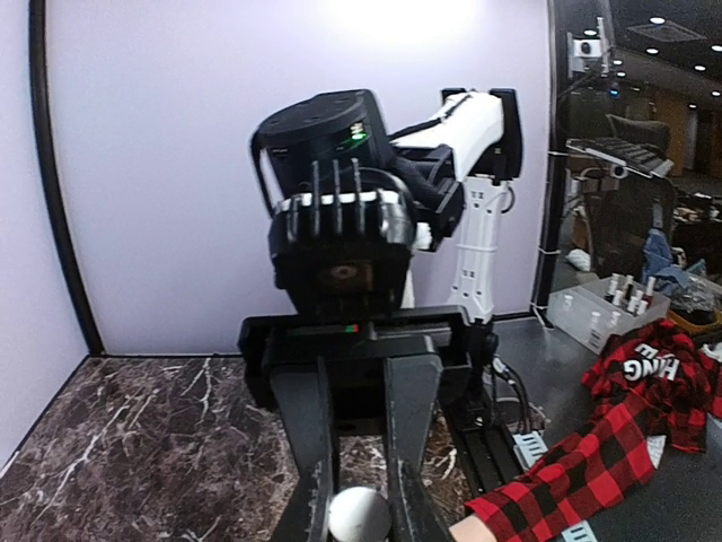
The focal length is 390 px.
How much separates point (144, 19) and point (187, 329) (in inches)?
24.77

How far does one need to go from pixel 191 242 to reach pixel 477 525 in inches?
25.97

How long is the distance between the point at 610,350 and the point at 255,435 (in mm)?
604

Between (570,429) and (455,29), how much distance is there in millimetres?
680

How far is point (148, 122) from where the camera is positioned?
60.8 centimetres

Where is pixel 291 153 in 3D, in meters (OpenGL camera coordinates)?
(-0.028, 0.056, -0.175)

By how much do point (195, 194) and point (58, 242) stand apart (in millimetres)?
345

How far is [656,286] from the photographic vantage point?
1111mm

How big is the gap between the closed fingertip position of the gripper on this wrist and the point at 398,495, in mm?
18

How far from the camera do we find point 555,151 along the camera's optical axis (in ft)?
2.121

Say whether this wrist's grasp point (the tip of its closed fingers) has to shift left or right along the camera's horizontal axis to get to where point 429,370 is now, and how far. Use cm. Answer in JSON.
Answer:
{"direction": "right", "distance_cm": 2.7}

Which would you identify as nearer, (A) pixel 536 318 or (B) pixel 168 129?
(B) pixel 168 129

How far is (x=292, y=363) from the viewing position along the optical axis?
0.487ft

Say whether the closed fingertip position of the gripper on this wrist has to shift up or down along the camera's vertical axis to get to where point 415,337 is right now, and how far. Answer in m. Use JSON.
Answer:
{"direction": "up", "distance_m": 0.028}

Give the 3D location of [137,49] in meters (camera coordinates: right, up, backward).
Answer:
(-0.394, 0.409, -0.552)

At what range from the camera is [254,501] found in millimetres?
415

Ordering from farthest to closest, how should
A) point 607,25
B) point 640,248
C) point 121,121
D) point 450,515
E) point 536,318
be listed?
1. point 640,248
2. point 536,318
3. point 121,121
4. point 607,25
5. point 450,515

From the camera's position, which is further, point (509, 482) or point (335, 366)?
point (509, 482)

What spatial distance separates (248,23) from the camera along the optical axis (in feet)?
1.818

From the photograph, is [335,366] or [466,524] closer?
[335,366]

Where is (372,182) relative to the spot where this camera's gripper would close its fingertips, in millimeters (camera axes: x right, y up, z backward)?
(3, 77, -5)

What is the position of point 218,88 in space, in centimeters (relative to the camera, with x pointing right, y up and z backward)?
(-23.3, 32.0, -59.6)

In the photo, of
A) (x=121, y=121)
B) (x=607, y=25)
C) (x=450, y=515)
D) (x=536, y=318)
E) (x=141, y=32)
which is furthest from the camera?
(x=536, y=318)

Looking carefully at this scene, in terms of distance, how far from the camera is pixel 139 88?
22.93 inches

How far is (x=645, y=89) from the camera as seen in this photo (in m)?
3.250

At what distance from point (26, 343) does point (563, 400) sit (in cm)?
95.9

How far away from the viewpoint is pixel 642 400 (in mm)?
424
